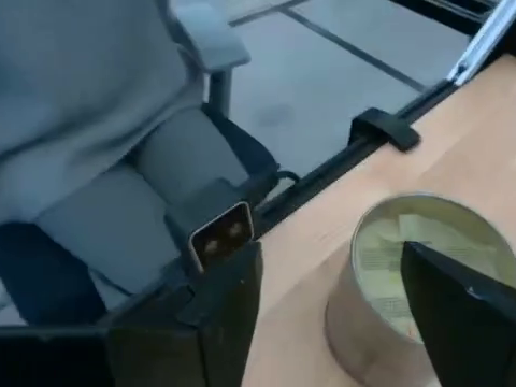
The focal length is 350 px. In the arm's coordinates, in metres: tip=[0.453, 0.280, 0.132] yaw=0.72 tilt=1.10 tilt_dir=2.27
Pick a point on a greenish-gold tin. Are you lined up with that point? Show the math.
Greenish-gold tin: pixel (383, 282)
Spot straight below the gripper: (306, 370)
Gap right in the image: about 0.027 m
Gap up in the image: about 0.011 m
Image right, in the arm's axes = (cos(yaw), sin(yaw)) = (cos(0.72), sin(0.72)) = (0.752, 0.659)
Image up, in the arm's axes = (-sin(yaw), cos(yaw)) = (-0.659, 0.752)
Move = gap right * image right + gap up * image up = 0.027 * (0.752, 0.659) + 0.011 * (-0.659, 0.752) = (0.013, 0.026) m
Target = tip + move = (0.453, 0.280) + (0.013, 0.026) = (0.466, 0.306) m
Length of the move = sqrt(0.013^2 + 0.026^2) = 0.029 m
Lined up (within 0.02 m)? 0.029 >= 0.02, so no
